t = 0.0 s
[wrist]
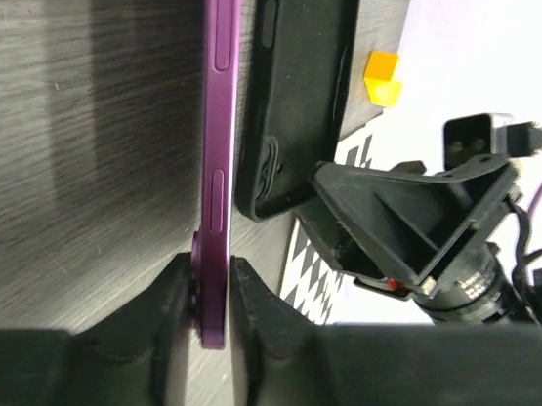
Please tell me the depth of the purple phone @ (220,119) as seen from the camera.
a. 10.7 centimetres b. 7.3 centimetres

a

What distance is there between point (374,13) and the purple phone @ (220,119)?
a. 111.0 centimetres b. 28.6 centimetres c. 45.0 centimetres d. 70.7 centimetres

b

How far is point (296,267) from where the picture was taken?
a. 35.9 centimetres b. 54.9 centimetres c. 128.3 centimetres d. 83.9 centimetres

a

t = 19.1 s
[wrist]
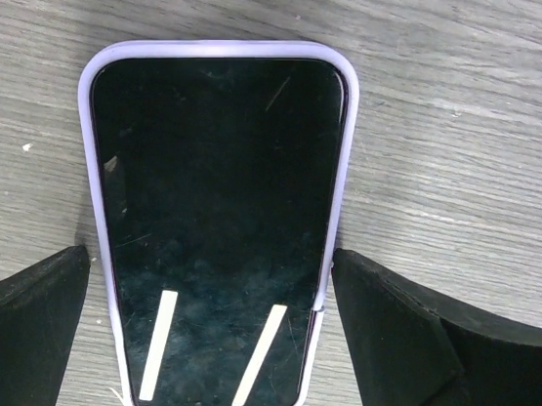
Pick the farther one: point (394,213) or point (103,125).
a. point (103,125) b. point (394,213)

b

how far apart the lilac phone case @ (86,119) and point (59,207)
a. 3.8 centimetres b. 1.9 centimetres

a

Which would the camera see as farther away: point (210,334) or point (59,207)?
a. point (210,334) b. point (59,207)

a

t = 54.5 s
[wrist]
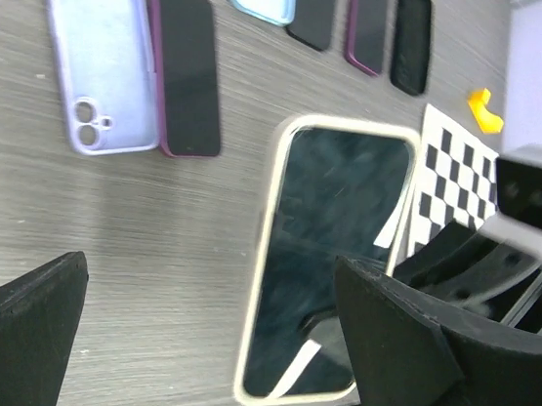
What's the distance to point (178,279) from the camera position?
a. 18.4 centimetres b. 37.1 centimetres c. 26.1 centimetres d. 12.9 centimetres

b

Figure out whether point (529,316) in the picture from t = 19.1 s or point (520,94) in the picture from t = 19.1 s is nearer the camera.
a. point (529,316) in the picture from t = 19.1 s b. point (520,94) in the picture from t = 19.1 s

b

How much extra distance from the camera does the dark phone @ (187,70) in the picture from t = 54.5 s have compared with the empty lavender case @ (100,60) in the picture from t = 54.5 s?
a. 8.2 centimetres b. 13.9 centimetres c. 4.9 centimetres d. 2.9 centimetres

c

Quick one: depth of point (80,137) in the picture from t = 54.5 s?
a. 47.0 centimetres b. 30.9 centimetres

b

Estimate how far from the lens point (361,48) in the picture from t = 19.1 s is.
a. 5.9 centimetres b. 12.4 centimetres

b

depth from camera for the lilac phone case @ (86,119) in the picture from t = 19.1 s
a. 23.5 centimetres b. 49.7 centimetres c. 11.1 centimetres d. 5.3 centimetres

c

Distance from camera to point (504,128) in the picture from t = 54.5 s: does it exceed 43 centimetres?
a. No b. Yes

b

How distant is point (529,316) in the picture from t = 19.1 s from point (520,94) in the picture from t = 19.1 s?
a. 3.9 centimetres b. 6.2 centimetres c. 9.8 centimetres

c

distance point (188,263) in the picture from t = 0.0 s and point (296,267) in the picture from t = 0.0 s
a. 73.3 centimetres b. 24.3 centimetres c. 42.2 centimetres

b

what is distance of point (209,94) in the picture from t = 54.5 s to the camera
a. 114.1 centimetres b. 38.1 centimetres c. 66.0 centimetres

b

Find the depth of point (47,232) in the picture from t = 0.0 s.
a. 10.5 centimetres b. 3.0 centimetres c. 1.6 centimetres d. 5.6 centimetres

a

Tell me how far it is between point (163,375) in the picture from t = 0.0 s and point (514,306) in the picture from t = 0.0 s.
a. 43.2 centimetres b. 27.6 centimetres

b

